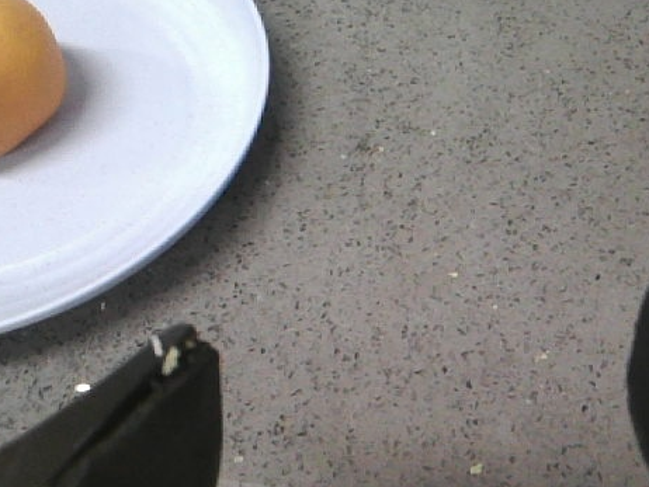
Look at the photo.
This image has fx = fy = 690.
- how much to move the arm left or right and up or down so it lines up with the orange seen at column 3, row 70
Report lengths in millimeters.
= left 150, then up 19
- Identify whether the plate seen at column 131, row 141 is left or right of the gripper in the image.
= left
